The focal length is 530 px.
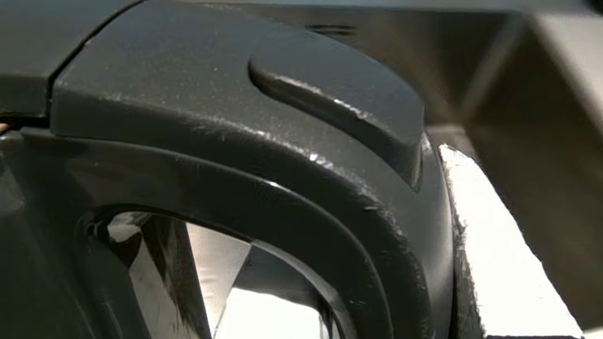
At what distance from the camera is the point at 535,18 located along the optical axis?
2.082ft

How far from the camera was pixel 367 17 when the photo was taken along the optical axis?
59.2cm

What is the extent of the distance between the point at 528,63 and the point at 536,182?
145 millimetres

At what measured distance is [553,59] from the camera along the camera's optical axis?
60.2 cm

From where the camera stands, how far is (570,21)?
0.644 meters

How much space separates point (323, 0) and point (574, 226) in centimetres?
37.7

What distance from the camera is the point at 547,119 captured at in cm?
61.2

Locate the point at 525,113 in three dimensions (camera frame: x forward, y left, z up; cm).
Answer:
(64.4, -27.9, 7.0)

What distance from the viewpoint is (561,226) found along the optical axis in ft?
1.955

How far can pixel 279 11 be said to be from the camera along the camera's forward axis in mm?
576

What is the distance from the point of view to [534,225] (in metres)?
0.640

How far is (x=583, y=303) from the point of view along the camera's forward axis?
0.564m

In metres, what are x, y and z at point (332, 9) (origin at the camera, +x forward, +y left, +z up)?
(0.582, -0.034, 0.174)

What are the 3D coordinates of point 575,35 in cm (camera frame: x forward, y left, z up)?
(62.6, -33.2, 16.2)

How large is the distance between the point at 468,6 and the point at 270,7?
0.239 metres

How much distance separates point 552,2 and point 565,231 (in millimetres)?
293
